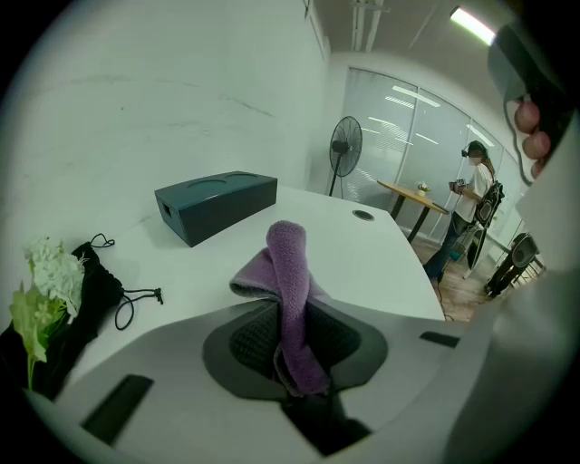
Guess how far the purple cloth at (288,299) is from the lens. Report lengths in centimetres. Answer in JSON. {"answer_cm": 9.0}
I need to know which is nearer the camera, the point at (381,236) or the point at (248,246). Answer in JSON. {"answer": "point at (248,246)"}
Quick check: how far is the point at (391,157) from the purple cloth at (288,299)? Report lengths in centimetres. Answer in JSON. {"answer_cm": 244.4}
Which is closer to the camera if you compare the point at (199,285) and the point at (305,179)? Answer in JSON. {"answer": "point at (199,285)"}
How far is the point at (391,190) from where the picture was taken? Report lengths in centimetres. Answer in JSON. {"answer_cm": 185.9}
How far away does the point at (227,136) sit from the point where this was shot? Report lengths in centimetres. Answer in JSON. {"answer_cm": 38.9}
